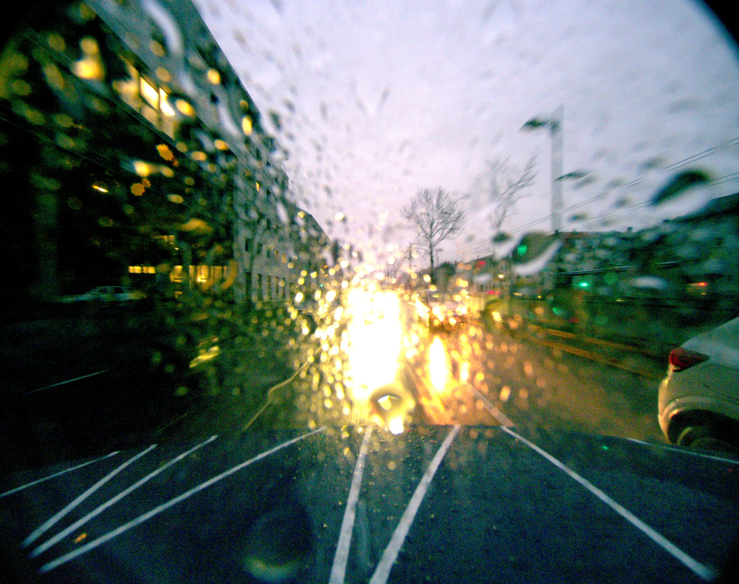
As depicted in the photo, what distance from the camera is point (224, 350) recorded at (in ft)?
24.1

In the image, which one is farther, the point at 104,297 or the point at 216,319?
the point at 104,297

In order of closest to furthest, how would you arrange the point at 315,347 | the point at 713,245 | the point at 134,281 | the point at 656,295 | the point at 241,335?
the point at 315,347 < the point at 241,335 < the point at 656,295 < the point at 134,281 < the point at 713,245

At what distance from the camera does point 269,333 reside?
10042 millimetres

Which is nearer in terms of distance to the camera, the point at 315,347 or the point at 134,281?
the point at 315,347

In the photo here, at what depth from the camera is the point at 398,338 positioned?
30.0ft

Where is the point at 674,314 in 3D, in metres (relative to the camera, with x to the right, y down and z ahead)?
(2.48, 0.16, 2.12)

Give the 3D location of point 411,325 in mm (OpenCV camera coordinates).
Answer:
(1864, 1416, 12005)

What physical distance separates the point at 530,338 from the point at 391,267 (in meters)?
56.5

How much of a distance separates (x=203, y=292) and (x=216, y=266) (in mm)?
2920

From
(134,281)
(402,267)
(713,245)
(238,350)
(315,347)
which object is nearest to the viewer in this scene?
(238,350)

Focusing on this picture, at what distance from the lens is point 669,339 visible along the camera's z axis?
2.09 m

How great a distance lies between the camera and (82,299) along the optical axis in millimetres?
12596

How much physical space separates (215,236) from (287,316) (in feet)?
68.1

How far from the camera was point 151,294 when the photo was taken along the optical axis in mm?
20123

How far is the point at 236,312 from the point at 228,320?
3660 mm

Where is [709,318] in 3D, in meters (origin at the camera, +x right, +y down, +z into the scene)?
(2.44, 0.17, 1.87)

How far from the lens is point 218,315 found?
13820 millimetres

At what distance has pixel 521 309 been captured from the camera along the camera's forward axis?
30.1 ft

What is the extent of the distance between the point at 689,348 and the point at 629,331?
0.58 m

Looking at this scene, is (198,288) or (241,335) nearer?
(241,335)

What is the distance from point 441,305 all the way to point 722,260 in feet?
159

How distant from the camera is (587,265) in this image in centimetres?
5371
